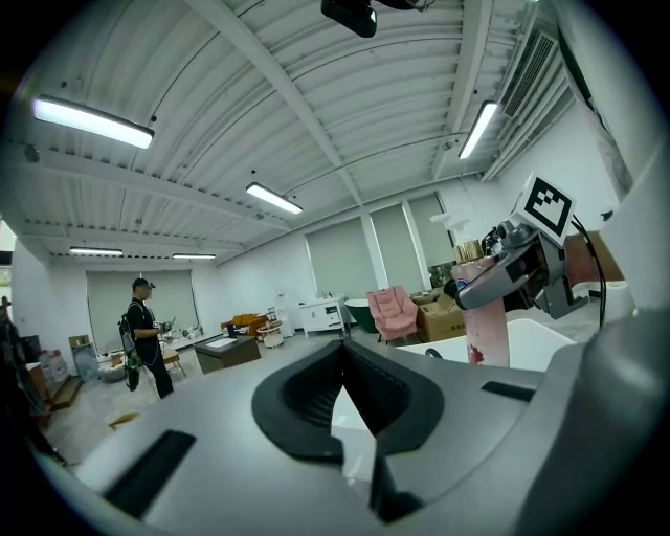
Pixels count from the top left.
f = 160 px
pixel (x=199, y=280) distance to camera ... 3994 millimeters
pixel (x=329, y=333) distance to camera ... 3343 millimeters
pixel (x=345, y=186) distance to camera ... 2838 millimeters
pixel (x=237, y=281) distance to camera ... 4682 millimeters
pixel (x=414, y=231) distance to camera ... 3127 millimeters
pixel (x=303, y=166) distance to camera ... 2021 millimeters
